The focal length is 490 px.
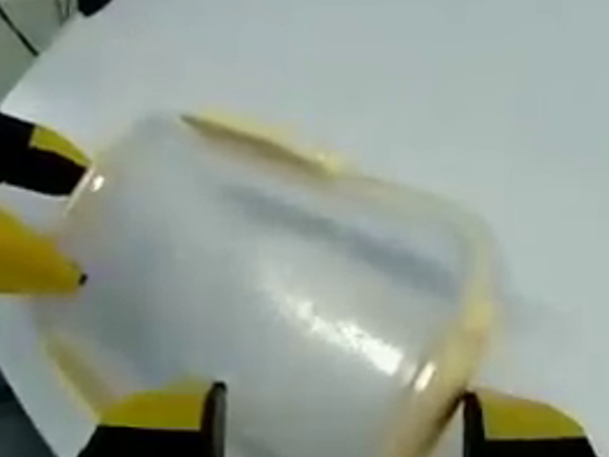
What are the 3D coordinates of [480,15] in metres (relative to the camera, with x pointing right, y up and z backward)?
(0.103, 0.124, -0.253)

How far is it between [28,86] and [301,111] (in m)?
0.383

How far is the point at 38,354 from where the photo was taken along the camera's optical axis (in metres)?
0.278

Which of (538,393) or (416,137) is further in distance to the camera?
(416,137)

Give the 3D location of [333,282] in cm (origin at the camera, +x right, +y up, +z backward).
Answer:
(1.0, -2.0, -17.6)

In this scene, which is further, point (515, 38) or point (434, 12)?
point (434, 12)

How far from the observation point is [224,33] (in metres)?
0.346

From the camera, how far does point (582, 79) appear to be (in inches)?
8.20

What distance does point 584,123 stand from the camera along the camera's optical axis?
0.651 ft

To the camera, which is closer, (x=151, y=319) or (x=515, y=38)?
(x=151, y=319)

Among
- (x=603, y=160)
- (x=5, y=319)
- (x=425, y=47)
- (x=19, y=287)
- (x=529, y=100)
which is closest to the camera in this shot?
(x=19, y=287)

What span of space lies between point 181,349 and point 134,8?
39.1cm

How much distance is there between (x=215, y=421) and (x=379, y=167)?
0.544ft

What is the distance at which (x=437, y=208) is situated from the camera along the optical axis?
200 mm

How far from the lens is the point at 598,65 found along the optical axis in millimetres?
207

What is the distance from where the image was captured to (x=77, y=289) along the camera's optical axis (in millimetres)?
163

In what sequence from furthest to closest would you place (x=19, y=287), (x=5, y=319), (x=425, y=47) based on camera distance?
(x=5, y=319)
(x=425, y=47)
(x=19, y=287)

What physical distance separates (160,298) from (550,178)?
17.5 cm

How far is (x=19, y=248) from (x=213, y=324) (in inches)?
3.07

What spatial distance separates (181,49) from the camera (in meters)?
0.360

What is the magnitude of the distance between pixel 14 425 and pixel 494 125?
33.8 centimetres

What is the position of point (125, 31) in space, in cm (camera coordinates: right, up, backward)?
(-17.7, 18.7, -42.5)

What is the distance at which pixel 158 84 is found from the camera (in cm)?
35.0
